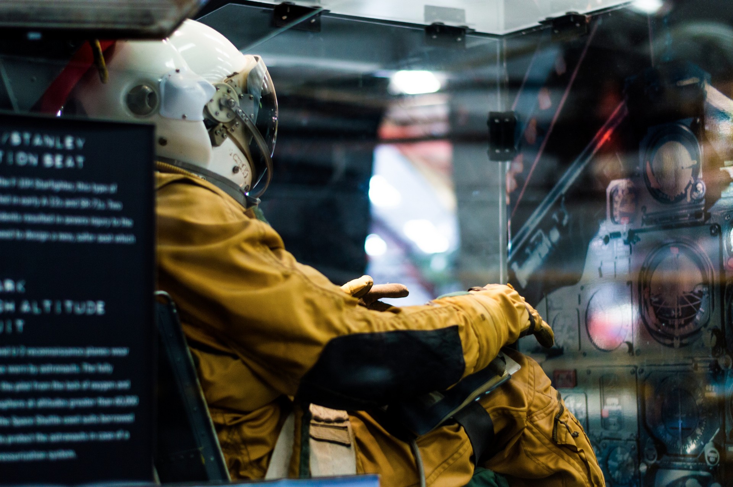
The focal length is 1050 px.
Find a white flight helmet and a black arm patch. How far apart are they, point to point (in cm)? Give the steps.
White flight helmet: at (193, 105), depth ≈ 174.0 cm
Black arm patch: at (383, 367), depth ≈ 160.9 cm
Offset in the image plane ≈ 52.5 cm
Depth offset = 174.0 - 160.9 = 13.1 cm
Straight-line distance = √(offset in the image plane² + depth offset²) = √(52.5² + 13.1²) = 54.1 cm
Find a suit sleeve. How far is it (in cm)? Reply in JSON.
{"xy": [315, 312], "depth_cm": 156.4}
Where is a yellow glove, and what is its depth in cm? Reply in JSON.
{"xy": [533, 320], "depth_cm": 190.5}
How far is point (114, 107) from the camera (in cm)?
165.5
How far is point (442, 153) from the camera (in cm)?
282.4
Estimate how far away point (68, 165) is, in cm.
129.4
